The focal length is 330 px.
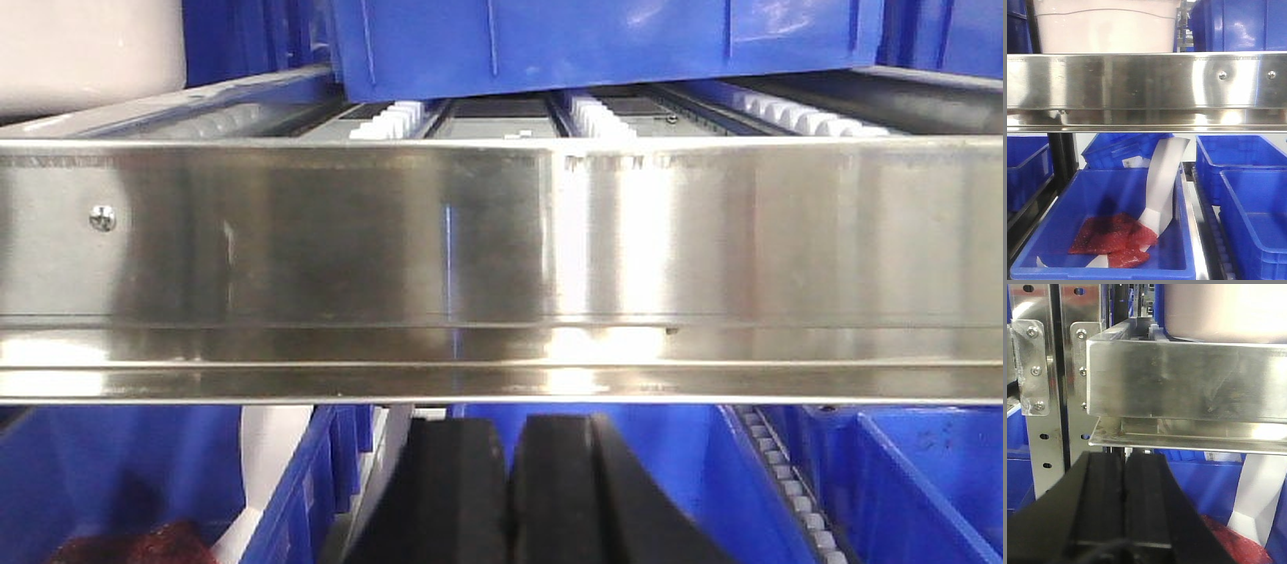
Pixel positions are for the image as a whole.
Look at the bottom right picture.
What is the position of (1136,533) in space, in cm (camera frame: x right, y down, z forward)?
(-0.2, 2.3, 7.3)

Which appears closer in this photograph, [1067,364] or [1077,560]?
[1077,560]

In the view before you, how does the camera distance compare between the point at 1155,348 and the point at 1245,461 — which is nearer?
the point at 1155,348

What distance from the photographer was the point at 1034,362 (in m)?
0.394

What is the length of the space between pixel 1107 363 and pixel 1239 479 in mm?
725

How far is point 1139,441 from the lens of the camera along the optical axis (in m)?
0.316

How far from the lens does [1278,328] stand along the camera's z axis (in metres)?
0.517

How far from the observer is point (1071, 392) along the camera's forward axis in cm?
42.0

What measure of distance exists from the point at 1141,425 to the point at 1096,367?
8.1 centimetres

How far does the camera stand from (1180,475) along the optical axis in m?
0.913

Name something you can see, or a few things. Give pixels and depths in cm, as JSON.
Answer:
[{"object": "tub", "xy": [1250, 299], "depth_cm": 48.2}]

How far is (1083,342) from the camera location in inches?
15.12

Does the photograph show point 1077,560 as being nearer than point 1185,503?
Yes

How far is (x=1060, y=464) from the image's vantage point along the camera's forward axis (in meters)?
0.466

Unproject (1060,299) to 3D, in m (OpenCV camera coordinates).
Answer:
(-0.097, -0.141, 0.360)

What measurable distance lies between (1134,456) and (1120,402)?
0.185 metres

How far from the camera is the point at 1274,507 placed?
2.952 feet

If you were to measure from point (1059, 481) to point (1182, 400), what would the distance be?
8.18 inches
